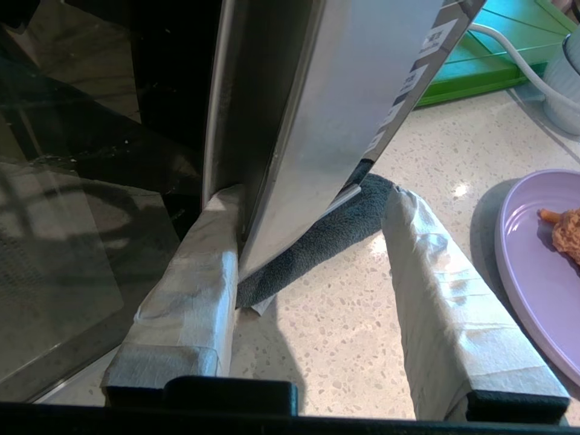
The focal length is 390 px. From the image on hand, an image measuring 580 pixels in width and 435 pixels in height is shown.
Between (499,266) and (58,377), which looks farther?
(499,266)

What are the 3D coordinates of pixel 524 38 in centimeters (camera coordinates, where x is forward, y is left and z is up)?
(44.5, -26.4, 20.1)

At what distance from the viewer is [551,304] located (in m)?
0.285

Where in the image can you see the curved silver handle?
[325,109]

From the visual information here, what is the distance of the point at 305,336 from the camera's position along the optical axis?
227mm

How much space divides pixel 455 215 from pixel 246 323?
0.612 feet

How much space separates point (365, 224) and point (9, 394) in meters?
0.218

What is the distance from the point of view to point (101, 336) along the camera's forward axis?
20.0cm

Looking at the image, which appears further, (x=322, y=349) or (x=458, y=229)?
(x=458, y=229)

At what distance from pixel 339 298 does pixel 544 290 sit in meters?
0.162

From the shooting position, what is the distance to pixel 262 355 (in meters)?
0.217

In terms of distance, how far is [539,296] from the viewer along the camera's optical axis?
287 millimetres

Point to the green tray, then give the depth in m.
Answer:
[500,55], 0.413 m

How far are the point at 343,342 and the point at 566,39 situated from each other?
1.223 feet

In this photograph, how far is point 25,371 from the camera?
18.2 centimetres

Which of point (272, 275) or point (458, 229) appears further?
point (458, 229)

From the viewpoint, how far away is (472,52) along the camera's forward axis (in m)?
0.403

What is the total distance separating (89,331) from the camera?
19.8cm

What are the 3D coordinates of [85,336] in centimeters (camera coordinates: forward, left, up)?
(19.7, 10.5, -6.1)
